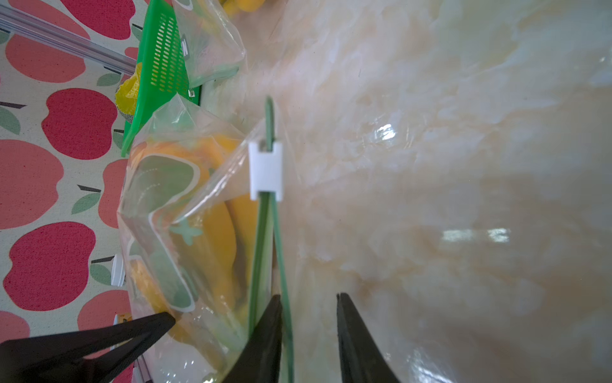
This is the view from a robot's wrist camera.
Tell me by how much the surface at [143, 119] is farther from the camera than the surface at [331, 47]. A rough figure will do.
7 in.
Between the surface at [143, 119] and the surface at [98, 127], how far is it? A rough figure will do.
15 in.
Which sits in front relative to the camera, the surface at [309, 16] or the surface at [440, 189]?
The surface at [440, 189].
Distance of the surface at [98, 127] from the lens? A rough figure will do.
23 in.
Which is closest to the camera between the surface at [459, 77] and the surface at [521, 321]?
The surface at [521, 321].
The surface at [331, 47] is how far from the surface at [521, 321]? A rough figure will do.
7 in.
